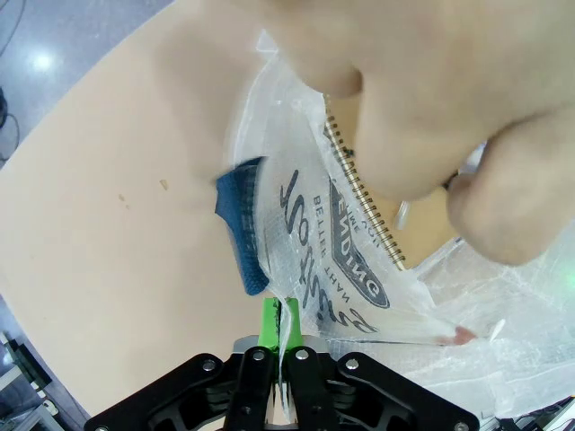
Query: 26 centimetres — is the spiral notebook at pixel 426,235 closer than that to the camera?
Result: Yep.
Query: 20 centimetres — is the spot at pixel 160,191 closer than that to the camera?
Result: Nope.
Query: 90 centimetres — is the spot at pixel 114,165 closer than that to the camera?
Result: Yep.
Query: 50 centimetres — is the spot at pixel 230,129 closer than that to the camera?
Result: Yep.
Query: 70 centimetres — is the spot at pixel 173,267 closer than that to the camera?
Result: Yep.
